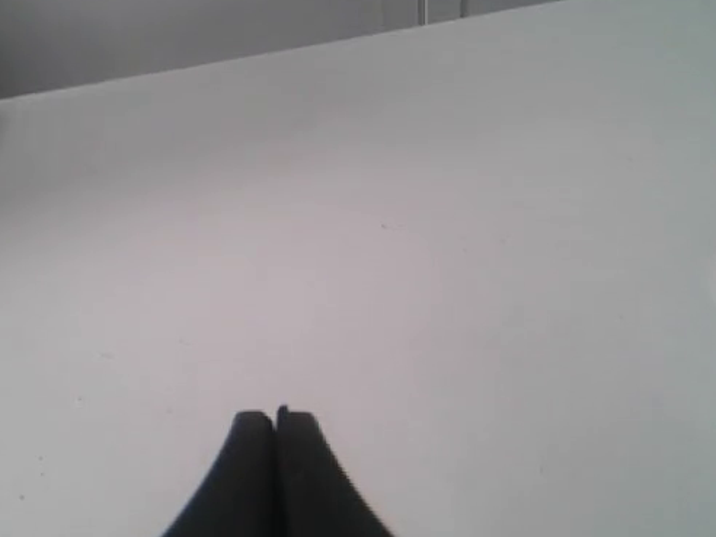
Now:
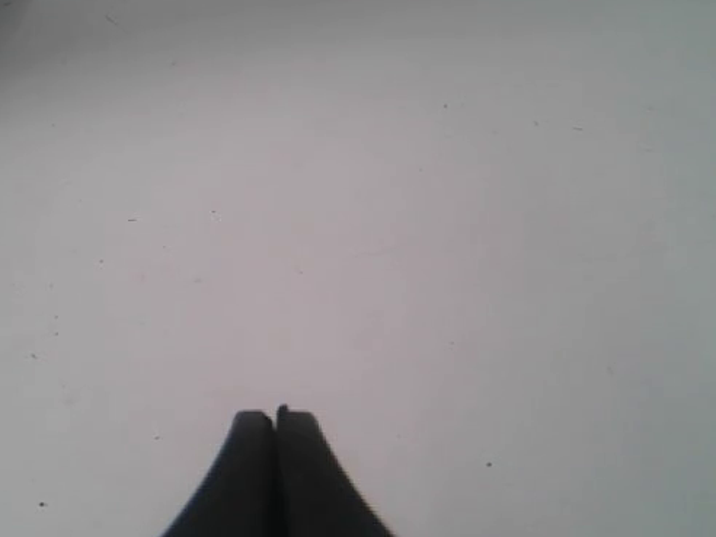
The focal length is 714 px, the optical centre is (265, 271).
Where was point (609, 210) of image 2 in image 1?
[527, 313]
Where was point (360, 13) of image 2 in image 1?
[299, 140]
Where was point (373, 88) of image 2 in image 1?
[315, 210]
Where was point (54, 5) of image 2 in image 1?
[21, 147]
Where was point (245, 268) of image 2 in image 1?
[211, 393]
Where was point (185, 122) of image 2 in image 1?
[149, 255]
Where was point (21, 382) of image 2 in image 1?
[11, 524]
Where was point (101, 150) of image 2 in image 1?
[72, 287]
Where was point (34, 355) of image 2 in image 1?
[22, 496]
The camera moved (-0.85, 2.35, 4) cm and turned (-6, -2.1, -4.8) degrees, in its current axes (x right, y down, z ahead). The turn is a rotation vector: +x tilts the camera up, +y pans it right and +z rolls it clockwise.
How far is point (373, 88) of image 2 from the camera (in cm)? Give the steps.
In image 1: (315, 210)
Lens distortion: small
With the camera's turn undone = (315, 210) rotated by (6, 2.1, 4.8) degrees = (350, 139)
Disparity in y = 139 − 88 = 51 px
Pixels from centre = 139 − 271 = -132 px
Depth = (focal length × move down − pixels from centre × move ahead) / disparity = (714 × 2.35 − (-132) × 4) / 51 = (1677.9 − (-528)) / 51 = 2205.9 / 51 = 43.3 cm
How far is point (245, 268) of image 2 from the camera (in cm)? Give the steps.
In image 1: (211, 393)
Lens distortion: small
With the camera's turn undone = (211, 393) rotated by (6, 2.1, 4.8) degrees = (231, 313)
Disparity in y = 313 − 268 = 45 px
Pixels from centre = 313 − 271 = 42 px
Depth = (focal length × move down − pixels from centre × move ahead) / disparity = (714 × 2.35 − 42 × 4) / 45 = (1677.9 − 168) / 45 = 1509.9 / 45 = 33.6 cm
